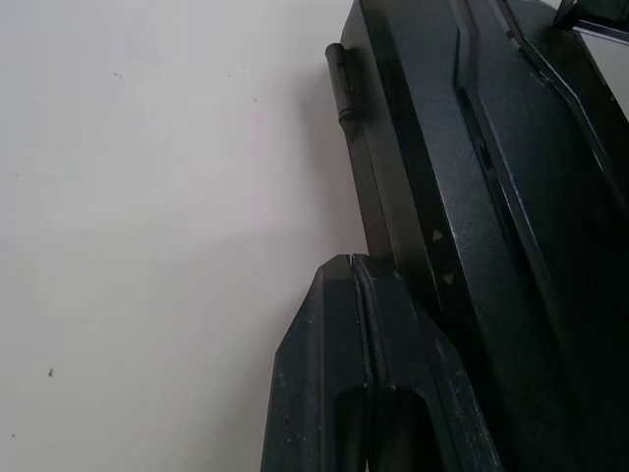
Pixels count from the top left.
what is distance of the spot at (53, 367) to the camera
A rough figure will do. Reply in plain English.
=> Judging by eye, the spot at (53, 367) is 9 centimetres from the camera.
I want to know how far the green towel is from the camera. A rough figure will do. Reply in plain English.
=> I can't find the green towel in this picture.
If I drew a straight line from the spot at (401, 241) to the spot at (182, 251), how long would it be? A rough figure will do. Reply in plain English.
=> The direct distance between the spot at (401, 241) and the spot at (182, 251) works out to 6 centimetres.
